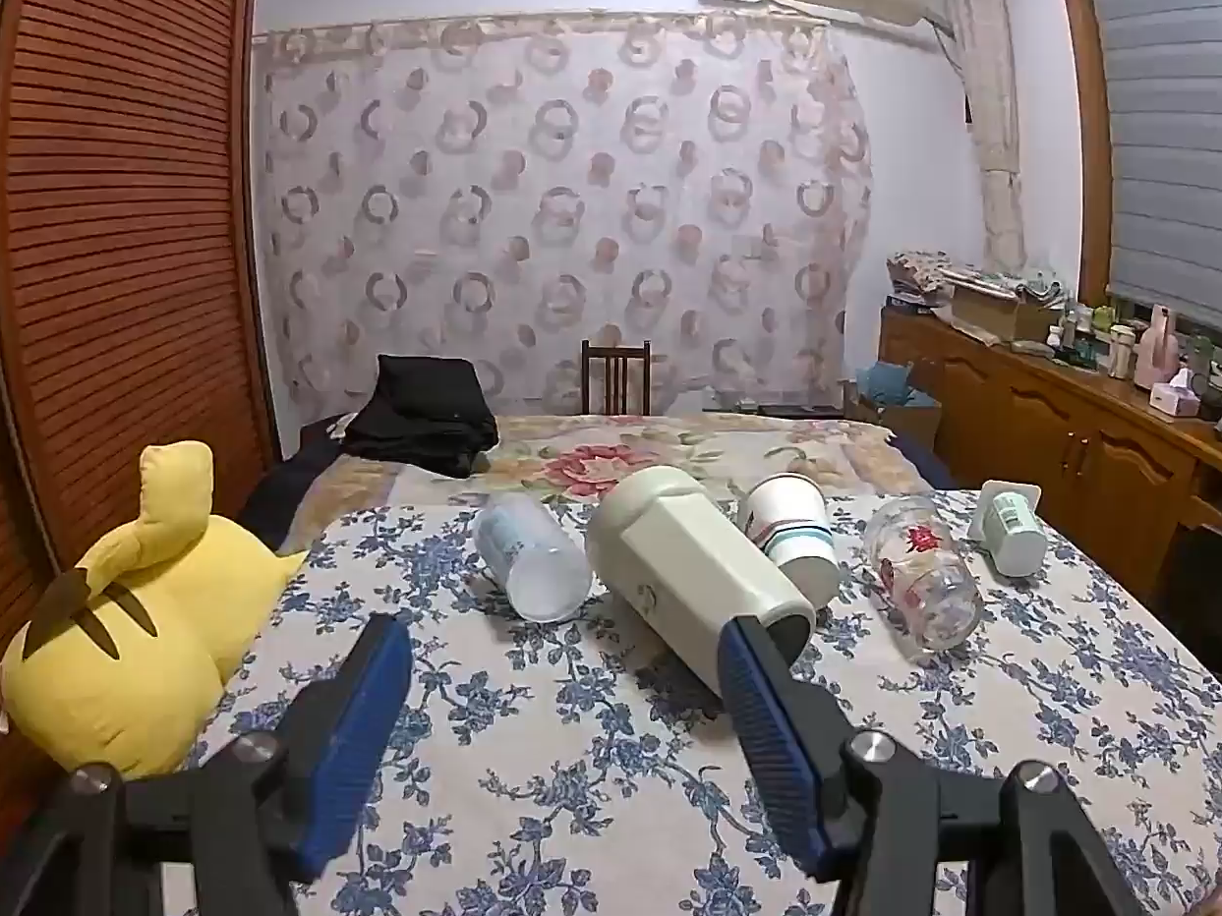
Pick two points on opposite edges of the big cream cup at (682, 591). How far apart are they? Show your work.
True size: about 7.3 cm
Edge pixels: (648, 625), (743, 535)
Size in the image = sqrt((743 - 648)^2 + (625 - 535)^2) = 131 px
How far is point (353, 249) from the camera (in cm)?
199.1
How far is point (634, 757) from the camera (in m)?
0.274
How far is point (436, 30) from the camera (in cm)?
169.7
